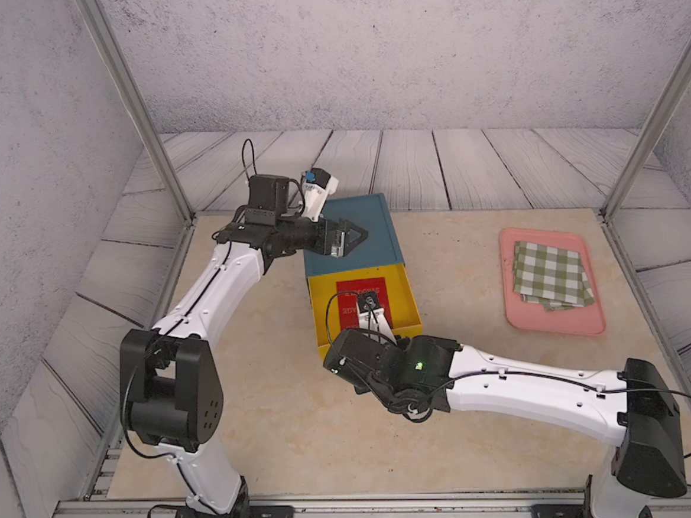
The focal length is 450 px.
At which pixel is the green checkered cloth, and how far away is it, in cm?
(551, 277), 107.5 cm
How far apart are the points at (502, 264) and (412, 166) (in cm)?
33.9
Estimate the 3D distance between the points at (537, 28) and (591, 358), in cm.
69.6
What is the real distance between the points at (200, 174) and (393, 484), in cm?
87.3
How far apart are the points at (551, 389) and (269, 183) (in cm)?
47.7
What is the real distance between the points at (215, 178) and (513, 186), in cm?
80.2
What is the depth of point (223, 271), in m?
0.576
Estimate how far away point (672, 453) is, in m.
0.426
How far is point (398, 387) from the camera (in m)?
0.535
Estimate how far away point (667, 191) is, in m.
1.029
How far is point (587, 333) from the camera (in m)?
0.996
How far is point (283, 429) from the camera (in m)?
0.865
